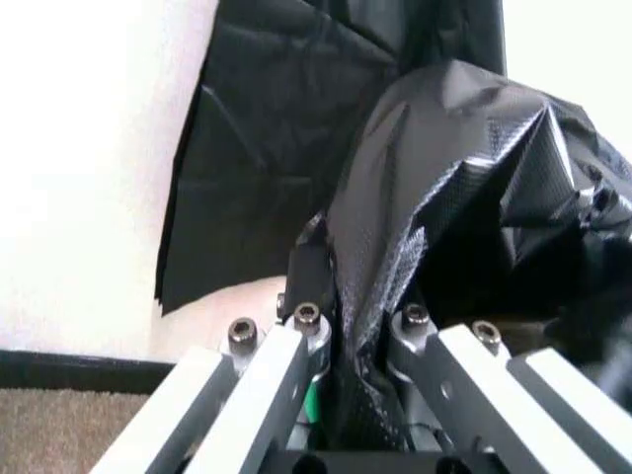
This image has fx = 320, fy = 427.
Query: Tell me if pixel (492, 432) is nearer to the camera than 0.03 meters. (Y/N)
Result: N
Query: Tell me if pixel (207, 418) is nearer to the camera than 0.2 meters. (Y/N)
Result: Y
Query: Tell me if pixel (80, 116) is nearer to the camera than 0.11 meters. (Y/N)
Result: N
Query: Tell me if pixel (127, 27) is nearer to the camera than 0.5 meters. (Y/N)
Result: Y
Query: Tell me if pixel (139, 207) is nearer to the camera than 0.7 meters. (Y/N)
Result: Y
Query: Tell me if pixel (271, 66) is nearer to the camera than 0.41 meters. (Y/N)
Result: Y
